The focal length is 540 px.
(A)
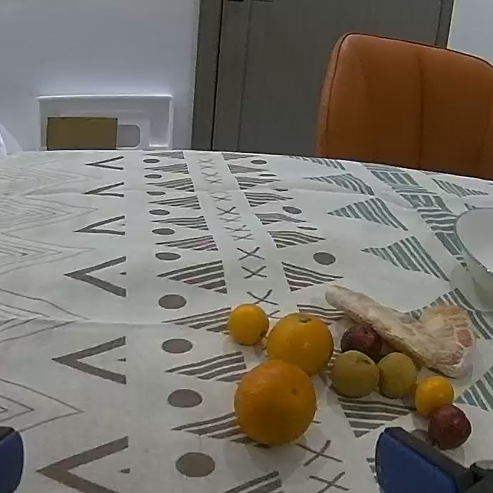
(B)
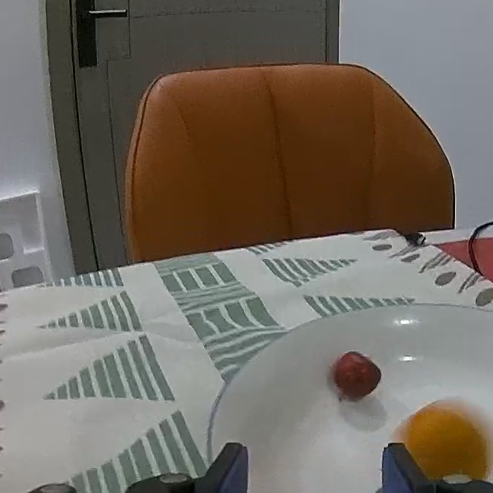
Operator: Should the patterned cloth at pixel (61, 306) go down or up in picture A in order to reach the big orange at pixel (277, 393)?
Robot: down
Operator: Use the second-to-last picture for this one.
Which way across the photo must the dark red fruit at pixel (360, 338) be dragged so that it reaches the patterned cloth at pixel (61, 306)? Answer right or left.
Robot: left
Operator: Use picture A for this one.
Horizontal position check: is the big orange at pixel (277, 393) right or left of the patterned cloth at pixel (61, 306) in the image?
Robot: right
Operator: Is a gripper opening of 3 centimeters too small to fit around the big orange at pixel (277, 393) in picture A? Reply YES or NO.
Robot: YES
